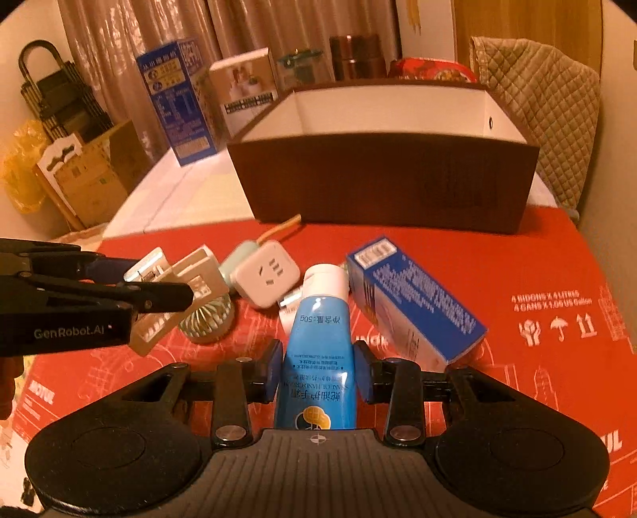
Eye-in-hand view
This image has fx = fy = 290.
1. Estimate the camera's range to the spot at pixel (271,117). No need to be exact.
0.40m
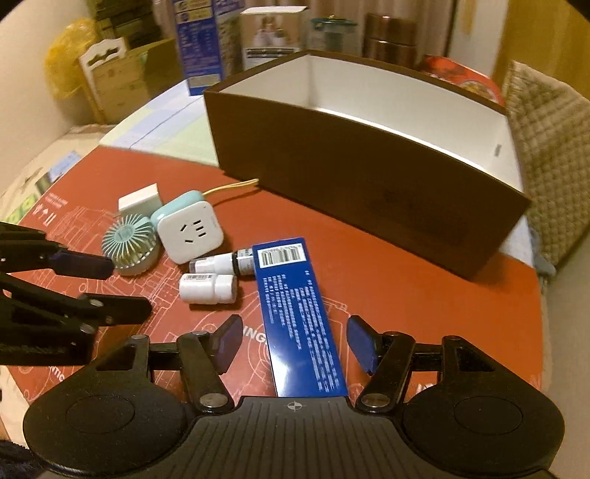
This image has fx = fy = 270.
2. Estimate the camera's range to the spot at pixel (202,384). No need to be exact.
0.06m
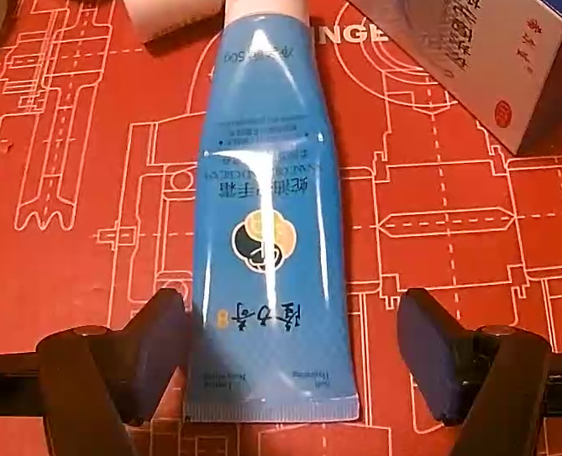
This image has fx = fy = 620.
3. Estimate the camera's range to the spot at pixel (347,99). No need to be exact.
0.20m
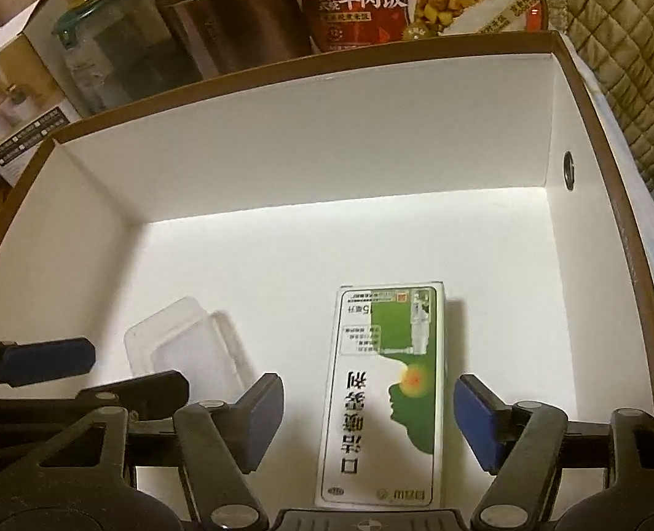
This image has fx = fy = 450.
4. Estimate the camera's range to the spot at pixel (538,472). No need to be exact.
0.06m
